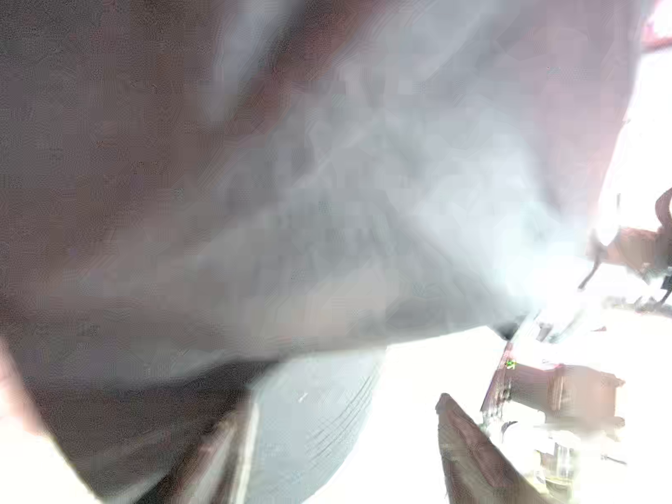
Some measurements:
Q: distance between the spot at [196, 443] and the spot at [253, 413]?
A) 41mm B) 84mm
A)
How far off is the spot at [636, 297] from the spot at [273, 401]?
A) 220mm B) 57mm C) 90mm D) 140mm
A)
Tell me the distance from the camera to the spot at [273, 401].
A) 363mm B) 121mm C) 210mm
B)
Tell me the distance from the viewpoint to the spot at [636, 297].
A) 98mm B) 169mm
B)
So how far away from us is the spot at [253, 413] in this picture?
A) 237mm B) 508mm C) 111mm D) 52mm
C)
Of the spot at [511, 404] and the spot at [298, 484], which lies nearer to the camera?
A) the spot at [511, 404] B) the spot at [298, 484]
B)
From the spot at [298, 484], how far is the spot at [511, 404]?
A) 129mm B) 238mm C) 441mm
C)
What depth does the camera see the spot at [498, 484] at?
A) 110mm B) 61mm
B)
